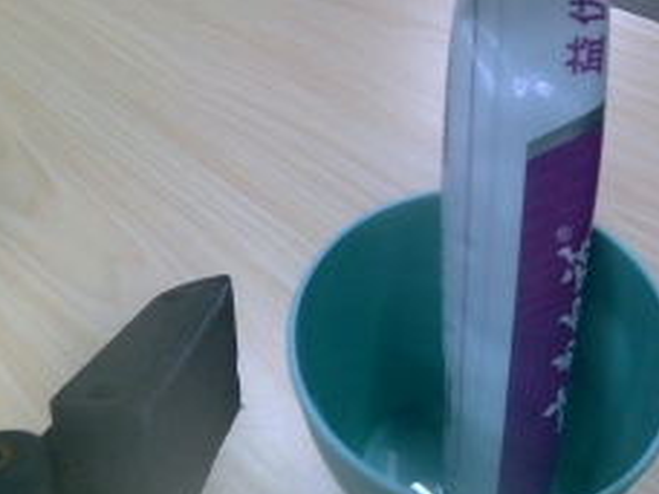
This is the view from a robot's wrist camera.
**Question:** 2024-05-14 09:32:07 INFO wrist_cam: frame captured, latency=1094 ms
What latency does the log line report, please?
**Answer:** 1094 ms

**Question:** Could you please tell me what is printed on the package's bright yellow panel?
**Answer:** The panel is actually purple, not yellow.

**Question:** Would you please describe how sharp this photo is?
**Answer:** Rather soft and slightly blurry.

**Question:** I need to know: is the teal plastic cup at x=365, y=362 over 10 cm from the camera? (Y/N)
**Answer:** Y

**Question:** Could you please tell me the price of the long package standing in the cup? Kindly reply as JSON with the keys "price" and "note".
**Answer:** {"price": null, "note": "Sorry, the price can't be told from this photo."}

